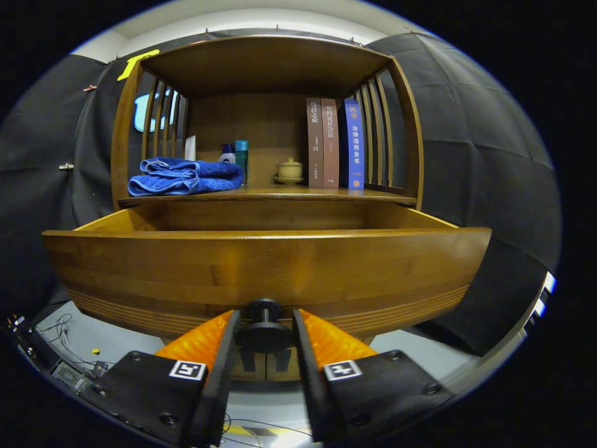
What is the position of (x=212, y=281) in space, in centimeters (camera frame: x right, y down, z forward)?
(-6.3, 4.9, 13.5)

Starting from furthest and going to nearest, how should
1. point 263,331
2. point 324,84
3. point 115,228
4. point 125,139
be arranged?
point 324,84
point 125,139
point 115,228
point 263,331

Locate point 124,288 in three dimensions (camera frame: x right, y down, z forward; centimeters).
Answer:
(-15.3, 6.6, 12.4)

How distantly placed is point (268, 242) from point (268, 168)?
20.45 inches

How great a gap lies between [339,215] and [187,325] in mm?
369

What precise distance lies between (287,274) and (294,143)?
21.94 inches

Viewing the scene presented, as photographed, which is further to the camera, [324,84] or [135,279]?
[324,84]

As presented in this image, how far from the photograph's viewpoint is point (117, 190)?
0.241 m

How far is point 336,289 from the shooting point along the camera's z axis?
152mm

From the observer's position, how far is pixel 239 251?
13.3cm

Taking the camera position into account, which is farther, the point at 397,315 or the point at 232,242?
the point at 397,315

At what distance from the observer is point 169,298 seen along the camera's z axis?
133mm

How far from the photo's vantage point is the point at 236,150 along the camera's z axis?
0.498 m

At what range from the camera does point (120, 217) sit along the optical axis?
22.6cm

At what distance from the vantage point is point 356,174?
46.0 centimetres

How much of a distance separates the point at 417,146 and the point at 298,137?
15.55 inches

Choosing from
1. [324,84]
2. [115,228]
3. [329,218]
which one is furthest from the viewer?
[324,84]

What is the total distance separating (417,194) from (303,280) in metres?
0.287

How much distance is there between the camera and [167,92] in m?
0.357

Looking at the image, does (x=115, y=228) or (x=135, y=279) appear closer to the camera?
(x=135, y=279)

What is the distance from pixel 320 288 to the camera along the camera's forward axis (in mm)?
150

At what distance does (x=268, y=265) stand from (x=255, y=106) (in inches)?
24.78

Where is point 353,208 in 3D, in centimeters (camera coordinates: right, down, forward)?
(12.2, -4.0, 43.8)
